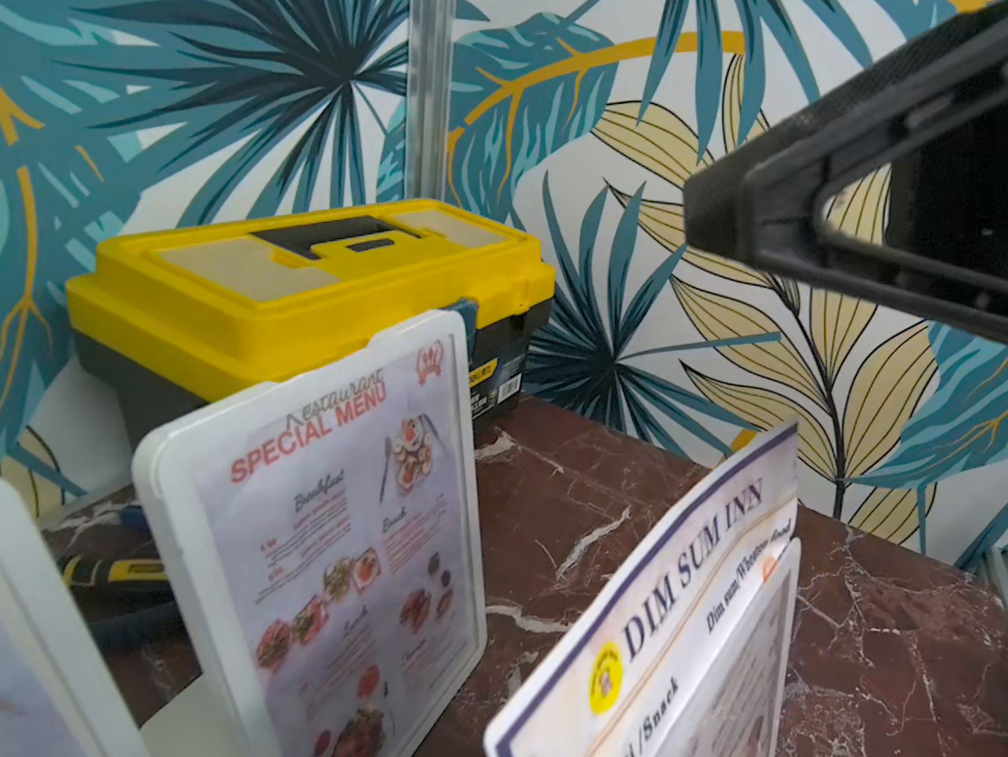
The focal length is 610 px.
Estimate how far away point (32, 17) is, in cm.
36.4
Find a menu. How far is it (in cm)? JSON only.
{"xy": [580, 735], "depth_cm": 11.1}
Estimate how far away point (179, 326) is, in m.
0.35
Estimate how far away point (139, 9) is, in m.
0.41
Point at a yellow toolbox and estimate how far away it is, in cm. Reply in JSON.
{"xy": [206, 311], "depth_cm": 34.2}
